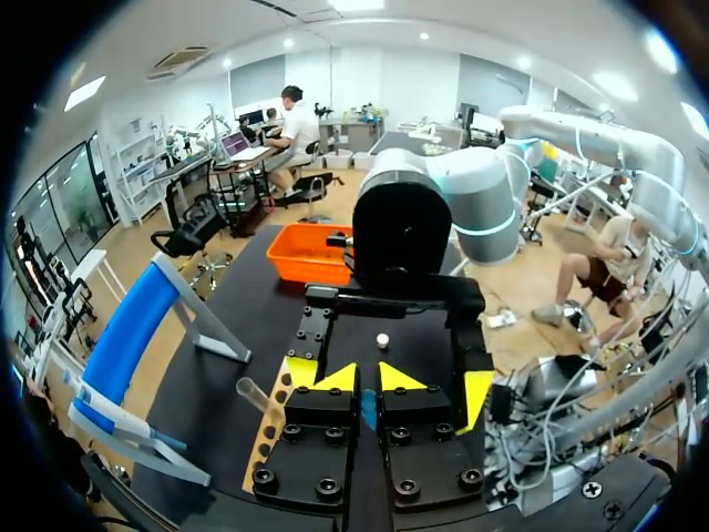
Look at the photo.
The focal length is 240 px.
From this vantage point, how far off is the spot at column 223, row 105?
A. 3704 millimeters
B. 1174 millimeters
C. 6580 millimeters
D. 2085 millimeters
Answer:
A
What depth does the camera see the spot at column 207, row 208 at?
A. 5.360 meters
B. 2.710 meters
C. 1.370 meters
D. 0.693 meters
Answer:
C
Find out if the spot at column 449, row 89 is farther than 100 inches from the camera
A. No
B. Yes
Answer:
B
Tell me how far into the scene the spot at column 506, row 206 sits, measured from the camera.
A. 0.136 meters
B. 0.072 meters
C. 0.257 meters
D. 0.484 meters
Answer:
C
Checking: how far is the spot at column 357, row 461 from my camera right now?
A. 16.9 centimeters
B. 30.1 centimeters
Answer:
B
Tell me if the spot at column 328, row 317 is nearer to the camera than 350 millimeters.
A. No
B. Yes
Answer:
B
